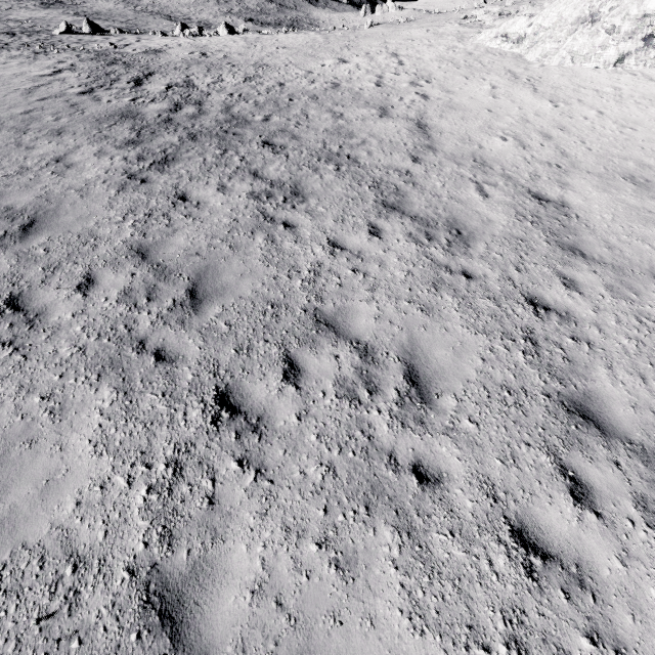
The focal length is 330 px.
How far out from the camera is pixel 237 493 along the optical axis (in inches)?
154

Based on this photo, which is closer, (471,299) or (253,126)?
(471,299)

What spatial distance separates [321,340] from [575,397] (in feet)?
13.3

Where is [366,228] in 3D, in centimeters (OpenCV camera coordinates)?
(91, -228, 757)

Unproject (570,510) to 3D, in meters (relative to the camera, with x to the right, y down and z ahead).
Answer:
(3.01, 2.26, 4.06)

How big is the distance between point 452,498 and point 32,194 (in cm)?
1049

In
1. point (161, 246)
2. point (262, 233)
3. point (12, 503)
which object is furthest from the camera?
point (262, 233)

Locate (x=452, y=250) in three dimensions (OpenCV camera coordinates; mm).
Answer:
(2741, -1689, 7160)

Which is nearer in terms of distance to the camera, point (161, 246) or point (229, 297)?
point (229, 297)

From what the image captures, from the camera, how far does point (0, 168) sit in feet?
27.5

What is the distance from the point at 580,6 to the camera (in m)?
14.5

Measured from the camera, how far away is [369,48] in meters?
21.1

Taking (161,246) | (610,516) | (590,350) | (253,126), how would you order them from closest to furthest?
1. (610,516)
2. (590,350)
3. (161,246)
4. (253,126)

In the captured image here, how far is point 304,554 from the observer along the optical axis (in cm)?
361

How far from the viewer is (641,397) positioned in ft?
16.7

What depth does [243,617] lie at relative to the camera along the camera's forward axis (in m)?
3.26

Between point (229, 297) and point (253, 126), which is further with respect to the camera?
point (253, 126)

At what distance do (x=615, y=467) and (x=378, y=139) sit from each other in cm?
1079

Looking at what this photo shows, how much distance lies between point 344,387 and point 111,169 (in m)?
8.73

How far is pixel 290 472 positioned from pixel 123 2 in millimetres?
113732

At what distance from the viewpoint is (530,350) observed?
5551mm

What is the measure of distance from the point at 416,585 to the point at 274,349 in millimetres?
3510

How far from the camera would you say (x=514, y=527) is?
3.90 meters
